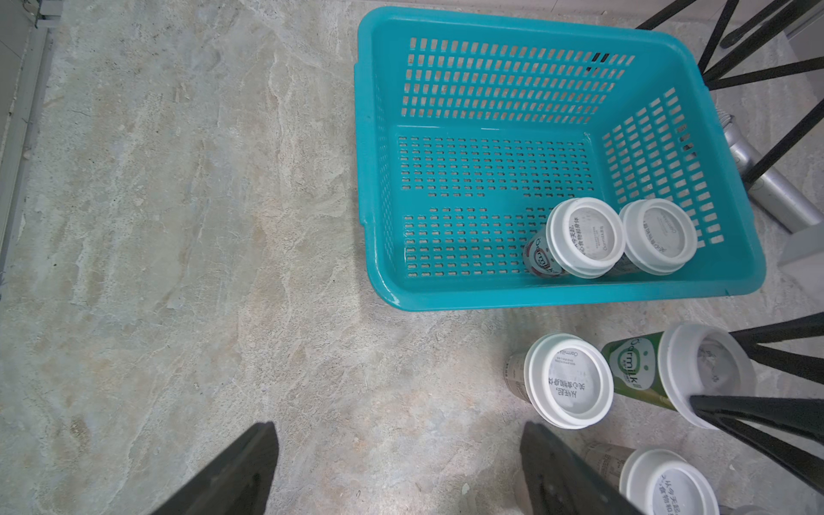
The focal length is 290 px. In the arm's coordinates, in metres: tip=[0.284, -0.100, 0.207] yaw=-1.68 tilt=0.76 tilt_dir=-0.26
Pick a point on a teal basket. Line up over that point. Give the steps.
Teal basket: at (513, 115)
Spot straight below the gripper: (372, 383)
Gap right in the image ≈ 0.162 m
Gap up in the image ≈ 0.288 m
Image right, in the arm's axes = (cos(yaw), sin(yaw)) = (cos(-1.68), sin(-1.68)) = (-0.109, -0.994)
Image up, in the arm's axes = (-sin(yaw), cos(yaw)) = (0.994, -0.109)
Move = gap right · image right + gap up · image up = 0.162 · (-0.109, -0.994) + 0.288 · (0.994, -0.109) = (0.269, -0.192) m
Goal = tip + move = (0.284, -0.100) + (0.269, -0.192) = (0.553, -0.292) m
Length of the move = √(0.269² + (-0.192)²) = 0.330 m
Lined up before moving (within 0.02 m)? 0.330 ≥ 0.02, so no
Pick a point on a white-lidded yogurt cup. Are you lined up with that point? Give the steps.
White-lidded yogurt cup: at (559, 376)
Spot straight below the gripper: (372, 383)
Gap right in the image ≈ 0.151 m
Gap up in the image ≈ 0.009 m
Image right, in the arm's axes = (cos(yaw), sin(yaw)) = (cos(-1.68), sin(-1.68)) = (-0.109, -0.994)
Image up, in the arm's axes = (-sin(yaw), cos(yaw)) = (0.994, -0.109)
Move = gap right · image right + gap up · image up = 0.151 · (-0.109, -0.994) + 0.009 · (0.994, -0.109) = (-0.008, -0.151) m
Goal = tip + move = (0.284, -0.100) + (-0.008, -0.151) = (0.276, -0.251) m
Length of the move = √((-0.008)² + (-0.151)²) = 0.151 m
Lined up (within 0.02 m)? 0.151 ≥ 0.02, so no
